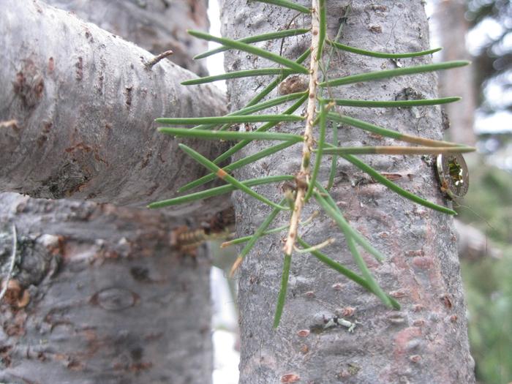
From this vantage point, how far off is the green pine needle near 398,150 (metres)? Around 0.160 metres.
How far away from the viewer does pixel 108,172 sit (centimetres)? Close to 22.7 centimetres.
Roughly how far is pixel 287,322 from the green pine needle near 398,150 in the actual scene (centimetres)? Approximately 6.3 centimetres.
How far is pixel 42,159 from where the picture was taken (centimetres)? 20.7 centimetres, roughly.
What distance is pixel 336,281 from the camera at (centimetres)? I'd estimate 19.7 centimetres.
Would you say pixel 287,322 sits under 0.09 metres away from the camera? no
